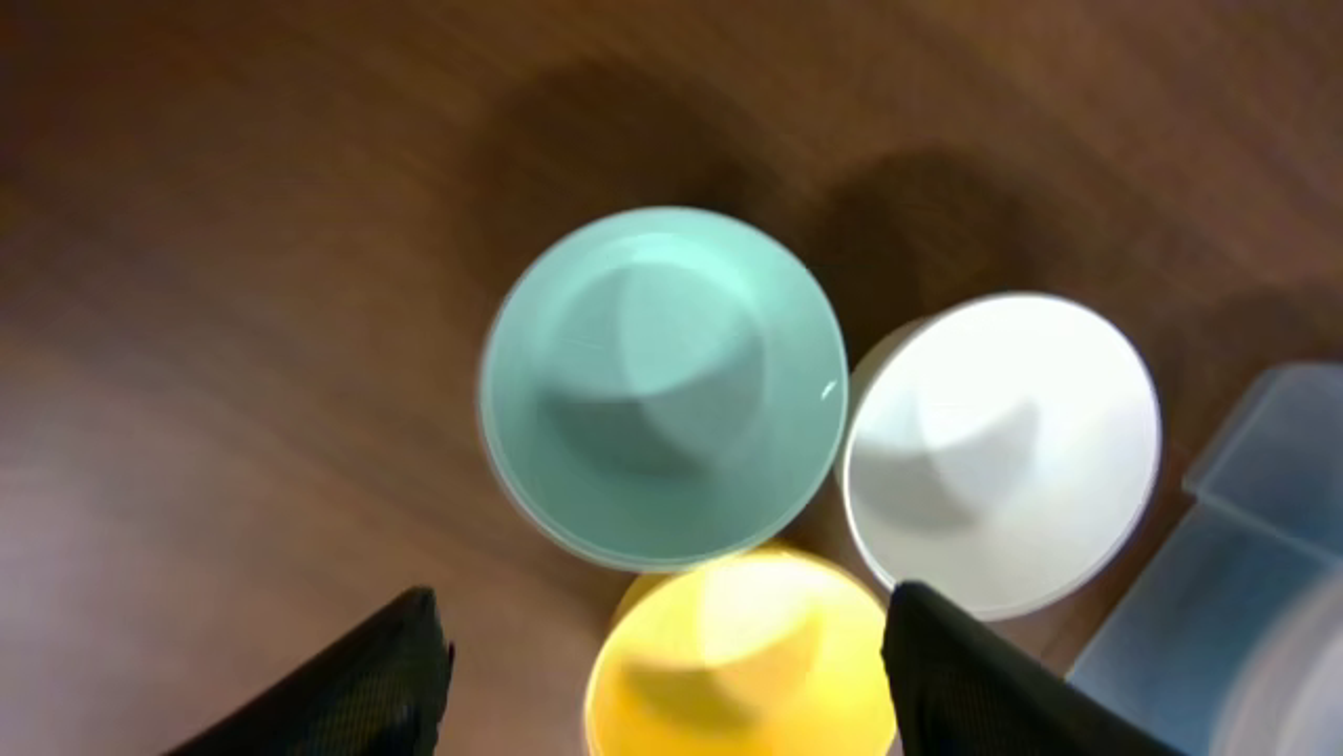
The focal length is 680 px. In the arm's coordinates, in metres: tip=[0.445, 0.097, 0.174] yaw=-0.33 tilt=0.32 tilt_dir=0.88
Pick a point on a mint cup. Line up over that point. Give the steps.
Mint cup: pixel (664, 370)
Spot straight below the gripper: (619, 396)
Offset right in the picture ≈ 0.018 m
Offset up in the picture ≈ 0.010 m
Picture right, in the arm's axes = (cos(yaw), sin(yaw)) = (cos(-0.33), sin(-0.33)) = (0.946, -0.324)
Picture up, in the arm's axes = (-sin(yaw), cos(yaw)) = (0.324, 0.946)
Move = offset right × picture right + offset up × picture up = 0.018 × (0.946, -0.324) + 0.010 × (0.324, 0.946) = (0.020, 0.004) m
Goal = tip + move = (0.445, 0.097) + (0.020, 0.004) = (0.465, 0.101) m
Distance to move = √(0.020² + 0.004²) = 0.02040 m
Already lined up (within 0.02 m)? 0.02040 ≥ 0.02, so no
